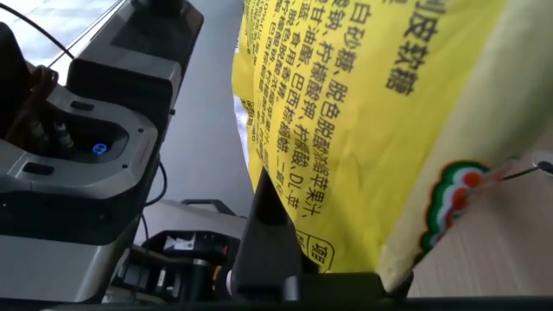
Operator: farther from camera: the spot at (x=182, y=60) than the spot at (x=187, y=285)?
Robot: no
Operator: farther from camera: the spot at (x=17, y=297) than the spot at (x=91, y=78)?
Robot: no
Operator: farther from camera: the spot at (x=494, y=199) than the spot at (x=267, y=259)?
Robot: yes
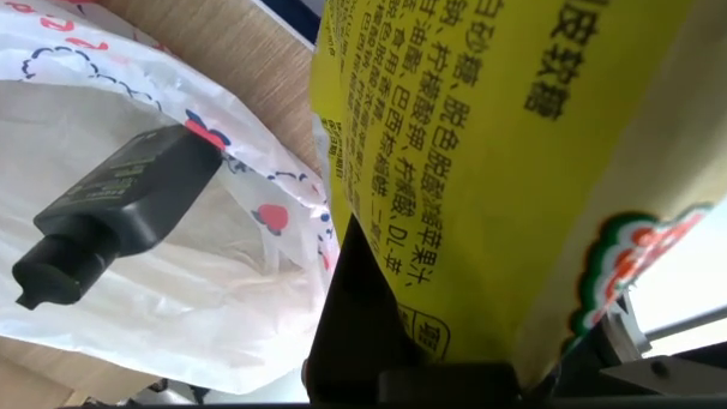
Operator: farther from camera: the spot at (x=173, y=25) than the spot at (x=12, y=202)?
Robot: no
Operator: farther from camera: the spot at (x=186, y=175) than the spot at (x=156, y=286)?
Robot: no
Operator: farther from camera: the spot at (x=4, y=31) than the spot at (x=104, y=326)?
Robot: no
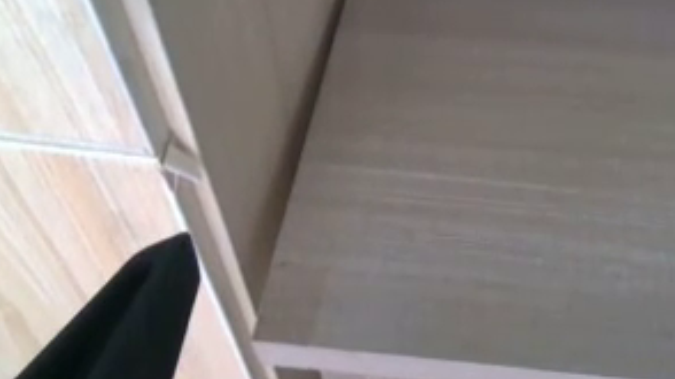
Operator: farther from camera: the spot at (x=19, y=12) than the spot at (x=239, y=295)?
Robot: no
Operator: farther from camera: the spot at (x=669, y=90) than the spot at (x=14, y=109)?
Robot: yes
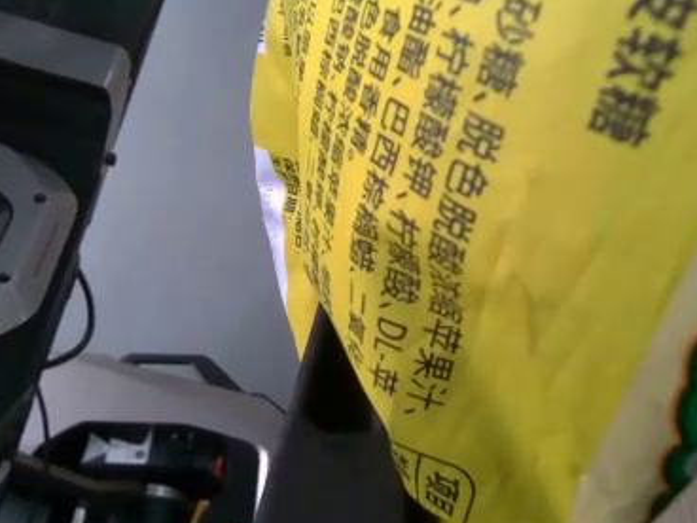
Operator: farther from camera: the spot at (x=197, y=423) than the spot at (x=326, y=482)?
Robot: yes
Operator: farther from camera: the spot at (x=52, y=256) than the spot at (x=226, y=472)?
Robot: no
